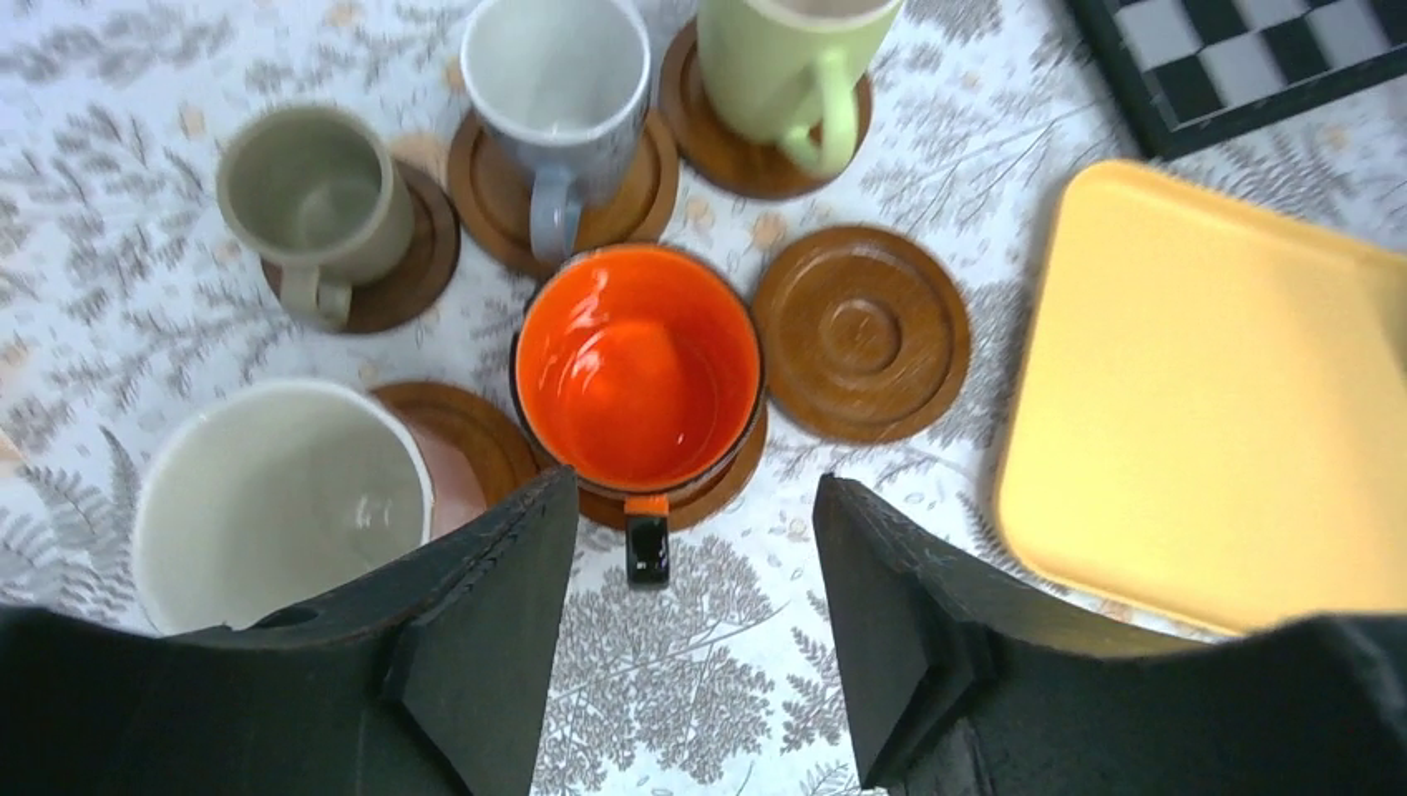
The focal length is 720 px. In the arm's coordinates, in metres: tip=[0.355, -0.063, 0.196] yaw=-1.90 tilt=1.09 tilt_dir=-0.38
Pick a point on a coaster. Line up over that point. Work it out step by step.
Coaster: pixel (856, 305)
Spot straight below the gripper: (672, 520)
Error right in the picture ≈ 0.092 m
Error up in the picture ≈ 0.108 m
Picture right, in the arm's axes = (cos(yaw), sin(yaw)) = (cos(-1.90), sin(-1.90)) = (-0.323, -0.946)
Picture up, in the arm's axes = (-sin(yaw), cos(yaw)) = (0.946, -0.323)
Move = error right · picture right + error up · picture up = 0.092 · (-0.323, -0.946) + 0.108 · (0.946, -0.323) = (0.072, -0.122) m
Goal = tip + move = (0.355, -0.063) + (0.072, -0.122) = (0.427, -0.185) m
Length of the move = √(0.072² + (-0.122)²) = 0.142 m
Lined up already (within 0.02 m)? 0.142 ≥ 0.02, so no
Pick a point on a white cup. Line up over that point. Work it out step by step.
White cup: pixel (301, 488)
Spot straight below the gripper: (672, 520)
Error right in the picture ≈ -0.136 m
Error up in the picture ≈ 0.011 m
Picture right, in the arm's axes = (cos(yaw), sin(yaw)) = (cos(-1.90), sin(-1.90)) = (-0.323, -0.946)
Picture up, in the arm's axes = (-sin(yaw), cos(yaw)) = (0.946, -0.323)
Move = error right · picture right + error up · picture up = -0.136 · (-0.323, -0.946) + 0.011 · (0.946, -0.323) = (0.054, 0.125) m
Goal = tip + move = (0.355, -0.063) + (0.054, 0.125) = (0.409, 0.062) m
Length of the move = √(0.054² + 0.125²) = 0.136 m
Lined up already (within 0.02 m)? 0.136 ≥ 0.02, so no
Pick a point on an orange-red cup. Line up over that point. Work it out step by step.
Orange-red cup: pixel (637, 347)
Spot straight below the gripper: (672, 520)
Error right in the picture ≈ -0.014 m
Error up in the picture ≈ 0.081 m
Picture right, in the arm's axes = (cos(yaw), sin(yaw)) = (cos(-1.90), sin(-1.90)) = (-0.323, -0.946)
Picture up, in the arm's axes = (-sin(yaw), cos(yaw)) = (0.946, -0.323)
Move = error right · picture right + error up · picture up = -0.014 · (-0.323, -0.946) + 0.081 · (0.946, -0.323) = (0.081, -0.013) m
Goal = tip + move = (0.355, -0.063) + (0.081, -0.013) = (0.436, -0.076) m
Length of the move = √(0.081² + (-0.013)²) = 0.082 m
Lined up already (within 0.02 m)? 0.082 ≥ 0.02, so no
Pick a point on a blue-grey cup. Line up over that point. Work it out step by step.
Blue-grey cup: pixel (555, 57)
Spot straight below the gripper: (672, 520)
Error right in the picture ≈ -0.051 m
Error up in the picture ≈ 0.190 m
Picture right, in the arm's axes = (cos(yaw), sin(yaw)) = (cos(-1.90), sin(-1.90)) = (-0.323, -0.946)
Picture up, in the arm's axes = (-sin(yaw), cos(yaw)) = (0.946, -0.323)
Move = error right · picture right + error up · picture up = -0.051 · (-0.323, -0.946) + 0.190 · (0.946, -0.323) = (0.196, -0.013) m
Goal = tip + move = (0.355, -0.063) + (0.196, -0.013) = (0.551, -0.076) m
Length of the move = √(0.196² + (-0.013)²) = 0.196 m
Lined up already (within 0.02 m)? 0.196 ≥ 0.02, so no
